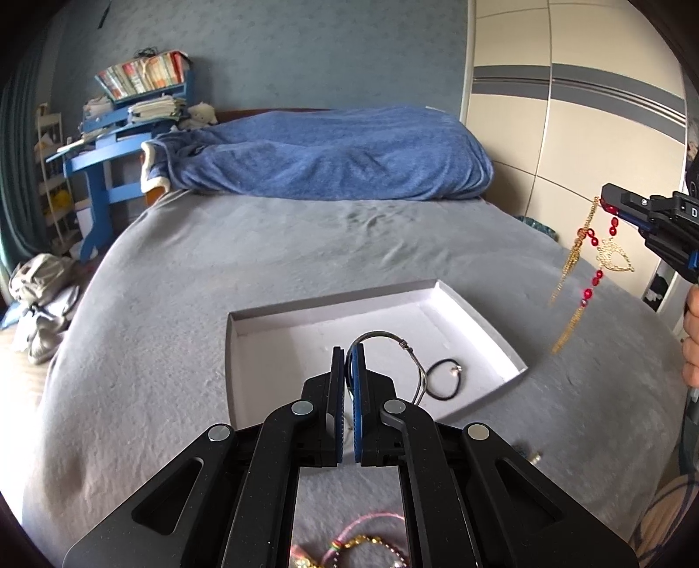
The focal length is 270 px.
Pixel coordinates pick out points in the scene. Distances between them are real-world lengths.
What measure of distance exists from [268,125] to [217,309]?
972 millimetres

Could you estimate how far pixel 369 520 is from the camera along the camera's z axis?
5.81 inches

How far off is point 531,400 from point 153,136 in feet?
4.965

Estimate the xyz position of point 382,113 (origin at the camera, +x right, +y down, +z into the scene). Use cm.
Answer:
(15.5, -83.2, 107.8)

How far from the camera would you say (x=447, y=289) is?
1.196ft

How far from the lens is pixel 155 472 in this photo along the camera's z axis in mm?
145

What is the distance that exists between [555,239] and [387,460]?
1606mm

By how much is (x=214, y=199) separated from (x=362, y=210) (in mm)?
484

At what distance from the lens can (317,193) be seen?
0.884 meters

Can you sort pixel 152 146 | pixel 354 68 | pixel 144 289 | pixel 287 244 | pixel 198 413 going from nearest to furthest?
pixel 198 413, pixel 144 289, pixel 287 244, pixel 152 146, pixel 354 68

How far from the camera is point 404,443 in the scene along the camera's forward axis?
0.064 metres

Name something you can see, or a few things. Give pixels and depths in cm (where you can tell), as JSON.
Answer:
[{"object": "blue blanket", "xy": [328, 162], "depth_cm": 86.8}, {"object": "white tray", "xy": [332, 302], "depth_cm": 33.1}, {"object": "thin grey wire bangle", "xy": [387, 337]}, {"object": "blue desk", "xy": [114, 144]}, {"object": "black cord bracelet", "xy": [444, 378]}]

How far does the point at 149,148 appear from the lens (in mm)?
624

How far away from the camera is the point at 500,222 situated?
2.668 ft

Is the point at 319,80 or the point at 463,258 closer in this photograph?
the point at 463,258

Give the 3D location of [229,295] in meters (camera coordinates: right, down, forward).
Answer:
(-0.178, 0.009, 0.373)

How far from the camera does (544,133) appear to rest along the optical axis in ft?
3.414

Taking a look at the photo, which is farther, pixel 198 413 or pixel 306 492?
pixel 198 413
